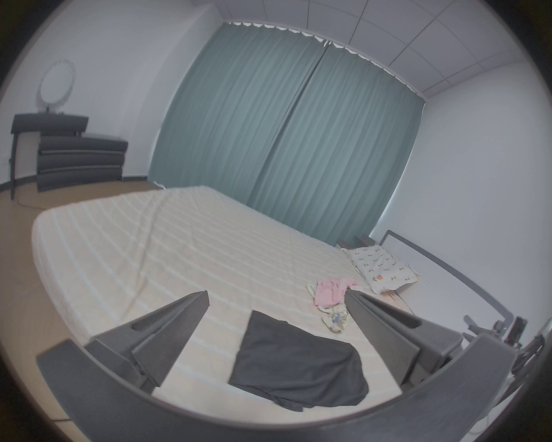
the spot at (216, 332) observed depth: 0.31 meters
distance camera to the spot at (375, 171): 1.60 meters
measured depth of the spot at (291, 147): 1.64 meters
